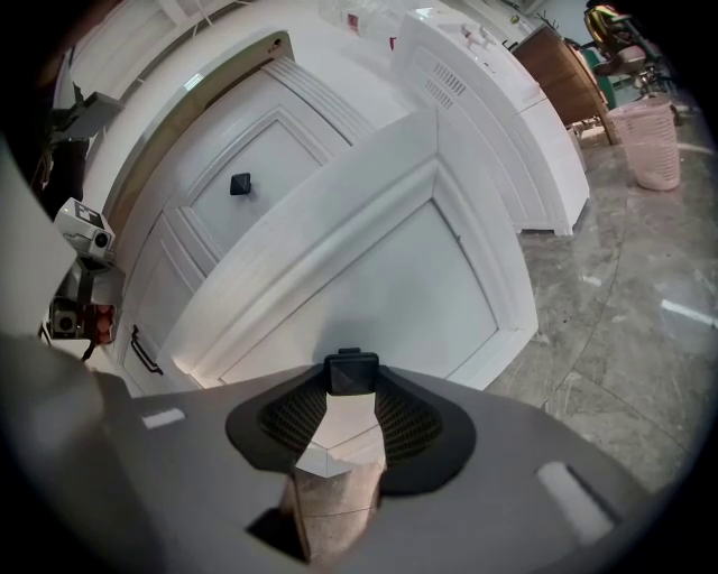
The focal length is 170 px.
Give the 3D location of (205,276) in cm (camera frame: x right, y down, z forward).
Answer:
(-23.5, -1.2, 21.4)

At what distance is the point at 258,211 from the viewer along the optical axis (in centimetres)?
21.2

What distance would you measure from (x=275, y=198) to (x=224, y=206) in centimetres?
8.1

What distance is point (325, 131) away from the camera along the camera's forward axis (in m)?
0.19

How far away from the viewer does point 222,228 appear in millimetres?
207

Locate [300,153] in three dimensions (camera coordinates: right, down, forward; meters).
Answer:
(-0.080, -0.188, 0.201)

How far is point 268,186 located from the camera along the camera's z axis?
206 millimetres

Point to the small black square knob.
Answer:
[350,369]

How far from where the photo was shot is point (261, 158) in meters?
0.20

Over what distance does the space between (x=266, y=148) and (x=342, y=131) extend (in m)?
0.11

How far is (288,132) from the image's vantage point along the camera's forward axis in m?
0.19

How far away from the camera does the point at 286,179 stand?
0.682 ft

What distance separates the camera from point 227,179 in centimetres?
19.3

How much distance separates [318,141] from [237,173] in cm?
12.8
